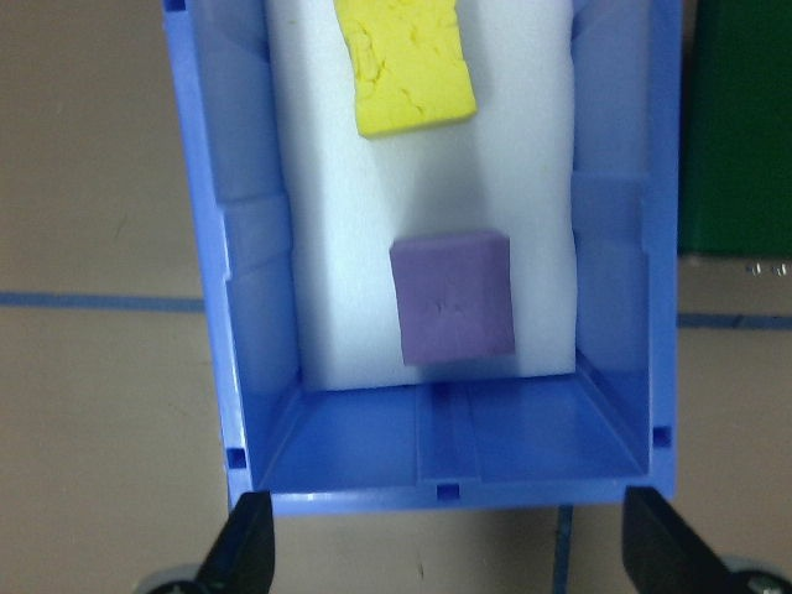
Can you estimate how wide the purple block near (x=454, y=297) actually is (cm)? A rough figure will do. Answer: 6 cm.
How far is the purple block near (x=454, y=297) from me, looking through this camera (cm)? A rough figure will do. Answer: 29 cm.
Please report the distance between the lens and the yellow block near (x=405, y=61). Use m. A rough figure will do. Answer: 0.27 m.
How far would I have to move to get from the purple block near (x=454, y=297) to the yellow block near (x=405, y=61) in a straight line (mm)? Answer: 117 mm.
